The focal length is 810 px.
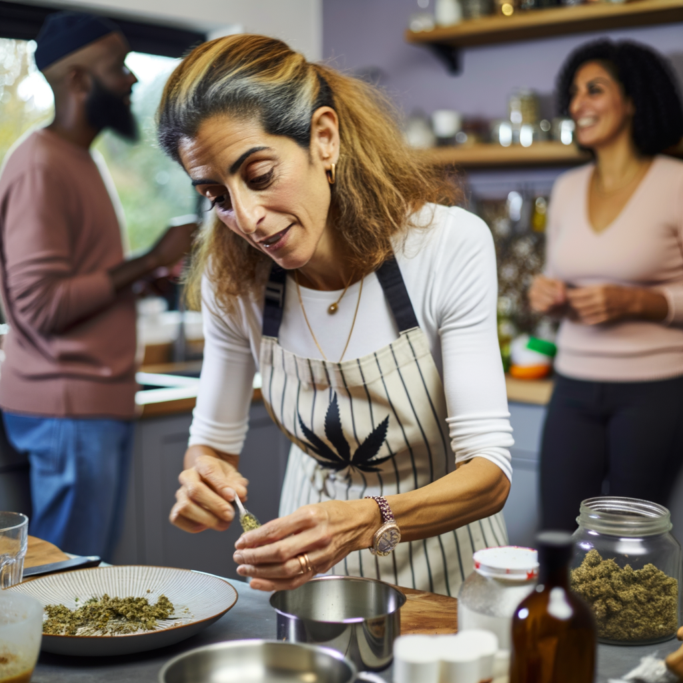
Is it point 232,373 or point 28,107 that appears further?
point 28,107

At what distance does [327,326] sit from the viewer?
4.30 ft

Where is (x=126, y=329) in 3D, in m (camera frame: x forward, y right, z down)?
(2.22, -0.59, -0.03)

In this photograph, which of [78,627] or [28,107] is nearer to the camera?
[78,627]

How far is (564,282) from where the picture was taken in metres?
2.46

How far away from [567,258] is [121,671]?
6.32 feet

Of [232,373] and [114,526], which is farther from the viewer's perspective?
[114,526]

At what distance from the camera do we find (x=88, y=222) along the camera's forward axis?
2115mm

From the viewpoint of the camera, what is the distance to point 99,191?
2168 millimetres

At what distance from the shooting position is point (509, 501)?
2766 millimetres

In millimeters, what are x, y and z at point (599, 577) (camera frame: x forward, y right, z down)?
(871, 278, 255)

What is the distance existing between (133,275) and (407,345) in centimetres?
111

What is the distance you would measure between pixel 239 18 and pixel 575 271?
181cm

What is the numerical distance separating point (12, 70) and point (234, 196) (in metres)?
2.19

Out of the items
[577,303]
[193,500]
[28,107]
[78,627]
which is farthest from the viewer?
[28,107]

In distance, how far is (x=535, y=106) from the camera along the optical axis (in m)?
3.01

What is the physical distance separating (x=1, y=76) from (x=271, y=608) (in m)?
2.47

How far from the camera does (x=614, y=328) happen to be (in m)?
2.32

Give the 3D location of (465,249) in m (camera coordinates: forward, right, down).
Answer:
(1.21, 0.18, -0.14)

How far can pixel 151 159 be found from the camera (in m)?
3.34

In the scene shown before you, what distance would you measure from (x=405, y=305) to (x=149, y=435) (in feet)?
4.89

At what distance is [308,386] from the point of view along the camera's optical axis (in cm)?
133

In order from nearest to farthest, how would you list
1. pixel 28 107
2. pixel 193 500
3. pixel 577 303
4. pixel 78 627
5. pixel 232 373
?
1. pixel 78 627
2. pixel 193 500
3. pixel 232 373
4. pixel 577 303
5. pixel 28 107
